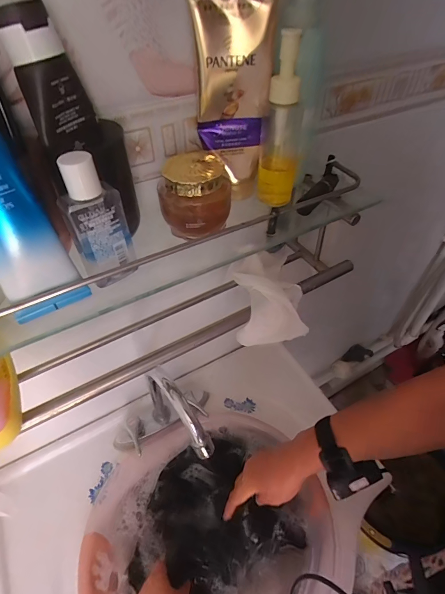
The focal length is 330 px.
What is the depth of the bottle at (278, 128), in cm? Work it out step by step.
Edges: (297, 28), (272, 207)
Actual size: about 18.6 cm
Size in the image = sqrt((297 - 272)^2 + (207 - 28)^2) = 181 px
Distance from the camera = focal length * actual size / size in the image = 330 * 18.6 / 181 = 33.9 cm
